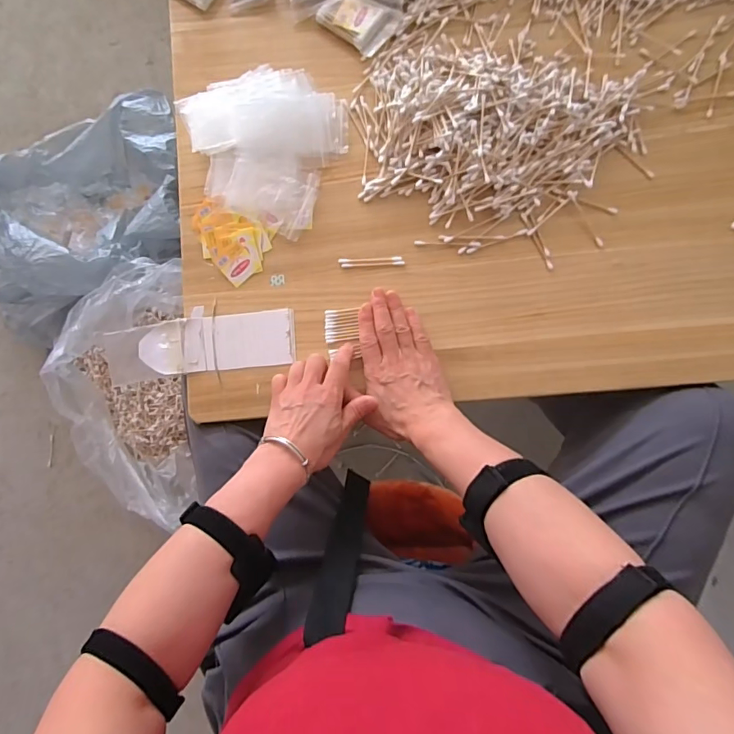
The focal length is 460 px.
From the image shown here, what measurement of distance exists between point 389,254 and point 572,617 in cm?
35.7

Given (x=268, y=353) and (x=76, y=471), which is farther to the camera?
(x=76, y=471)

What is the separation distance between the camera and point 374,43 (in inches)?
20.66

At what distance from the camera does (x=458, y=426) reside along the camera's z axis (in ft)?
1.443

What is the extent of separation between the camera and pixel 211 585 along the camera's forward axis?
1.129 feet

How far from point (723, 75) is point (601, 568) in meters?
0.522

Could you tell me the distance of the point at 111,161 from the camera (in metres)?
0.916

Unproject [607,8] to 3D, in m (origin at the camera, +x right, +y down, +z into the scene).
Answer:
(0.254, -0.392, 0.529)

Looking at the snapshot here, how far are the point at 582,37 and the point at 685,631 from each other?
565 mm

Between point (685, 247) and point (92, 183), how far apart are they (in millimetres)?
1086

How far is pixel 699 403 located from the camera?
48.6 cm

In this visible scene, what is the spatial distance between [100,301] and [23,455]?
0.529m

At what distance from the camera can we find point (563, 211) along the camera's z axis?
1.717ft

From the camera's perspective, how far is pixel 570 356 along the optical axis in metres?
0.508

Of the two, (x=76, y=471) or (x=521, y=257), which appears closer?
(x=521, y=257)

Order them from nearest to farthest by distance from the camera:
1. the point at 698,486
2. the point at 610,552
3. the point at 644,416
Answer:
the point at 610,552 < the point at 698,486 < the point at 644,416

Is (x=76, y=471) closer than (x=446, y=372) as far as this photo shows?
No

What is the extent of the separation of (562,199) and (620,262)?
0.286ft

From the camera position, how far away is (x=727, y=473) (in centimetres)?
45.8

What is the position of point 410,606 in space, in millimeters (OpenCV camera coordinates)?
(30, 194, 403)

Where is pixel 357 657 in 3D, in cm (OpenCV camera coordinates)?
(-0.9, 17.2, 28.9)

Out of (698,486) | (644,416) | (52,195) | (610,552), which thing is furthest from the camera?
(52,195)

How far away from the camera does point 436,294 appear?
51.6cm
